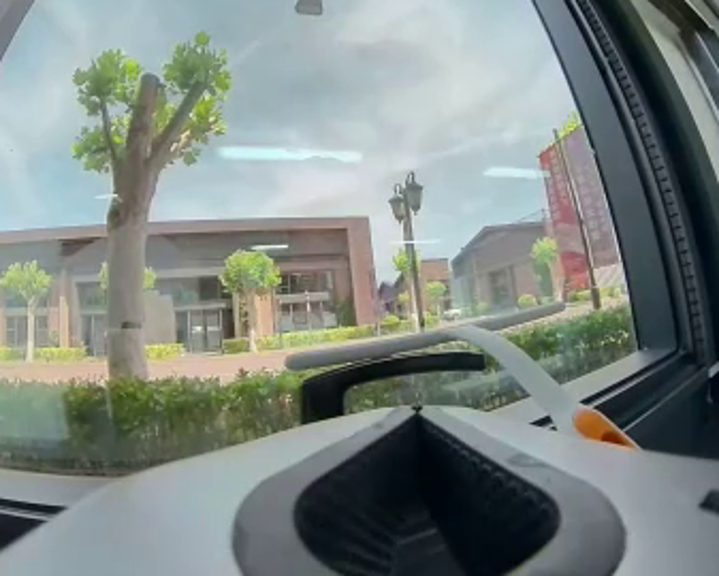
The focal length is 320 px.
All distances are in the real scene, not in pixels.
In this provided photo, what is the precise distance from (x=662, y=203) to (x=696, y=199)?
4.8cm

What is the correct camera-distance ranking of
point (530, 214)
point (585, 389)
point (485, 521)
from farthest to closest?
1. point (530, 214)
2. point (585, 389)
3. point (485, 521)

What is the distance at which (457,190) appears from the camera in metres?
0.319

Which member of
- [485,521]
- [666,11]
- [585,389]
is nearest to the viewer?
[485,521]

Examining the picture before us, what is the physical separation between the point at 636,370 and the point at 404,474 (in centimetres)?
30.1

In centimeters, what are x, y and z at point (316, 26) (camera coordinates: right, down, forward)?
(-5.9, -29.4, 30.1)

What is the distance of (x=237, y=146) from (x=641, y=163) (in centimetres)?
45.5

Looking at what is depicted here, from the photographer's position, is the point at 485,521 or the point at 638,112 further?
the point at 638,112

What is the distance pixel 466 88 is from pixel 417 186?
0.161 m

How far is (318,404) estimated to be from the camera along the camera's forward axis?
19.6cm

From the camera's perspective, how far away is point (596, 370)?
290mm

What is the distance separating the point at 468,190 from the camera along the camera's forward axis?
32.2 cm

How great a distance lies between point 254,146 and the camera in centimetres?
27.9

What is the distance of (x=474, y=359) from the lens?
215 millimetres

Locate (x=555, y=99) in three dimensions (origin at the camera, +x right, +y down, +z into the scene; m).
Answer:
(0.273, -0.267, 0.354)

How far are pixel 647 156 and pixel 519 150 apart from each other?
0.164m

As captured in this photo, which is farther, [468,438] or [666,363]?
[666,363]

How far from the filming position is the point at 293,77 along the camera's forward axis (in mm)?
291

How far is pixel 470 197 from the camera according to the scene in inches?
12.63

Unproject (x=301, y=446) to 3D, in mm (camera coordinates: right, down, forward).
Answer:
(-17, 44, 87)

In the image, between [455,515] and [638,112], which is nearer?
[455,515]

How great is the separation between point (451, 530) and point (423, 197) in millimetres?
281

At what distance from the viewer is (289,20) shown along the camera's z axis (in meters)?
0.294
